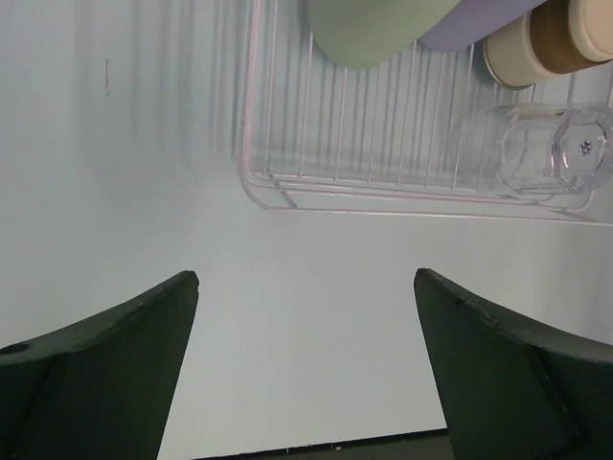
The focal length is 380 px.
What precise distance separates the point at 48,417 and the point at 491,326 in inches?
3.64

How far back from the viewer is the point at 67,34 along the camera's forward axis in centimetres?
25.6

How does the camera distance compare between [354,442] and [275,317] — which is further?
[354,442]

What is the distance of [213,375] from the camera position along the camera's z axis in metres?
0.324

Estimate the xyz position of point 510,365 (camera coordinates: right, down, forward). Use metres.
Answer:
(0.042, 0.028, 0.078)

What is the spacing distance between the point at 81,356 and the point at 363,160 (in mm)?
289

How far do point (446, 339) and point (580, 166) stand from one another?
239mm

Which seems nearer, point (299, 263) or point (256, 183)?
point (256, 183)

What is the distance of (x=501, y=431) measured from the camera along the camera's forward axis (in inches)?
3.22

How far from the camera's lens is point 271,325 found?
333mm

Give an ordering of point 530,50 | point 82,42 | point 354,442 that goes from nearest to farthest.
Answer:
point 82,42 → point 530,50 → point 354,442

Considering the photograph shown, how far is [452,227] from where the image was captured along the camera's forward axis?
0.372 meters

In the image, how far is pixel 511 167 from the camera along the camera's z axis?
299mm

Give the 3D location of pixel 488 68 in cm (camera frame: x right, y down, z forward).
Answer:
(15.9, -14.6, 32.9)

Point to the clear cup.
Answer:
(533, 153)

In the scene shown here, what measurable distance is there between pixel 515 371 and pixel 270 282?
26.3 centimetres

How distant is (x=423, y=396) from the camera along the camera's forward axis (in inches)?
15.49

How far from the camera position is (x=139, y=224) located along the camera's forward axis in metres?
0.289
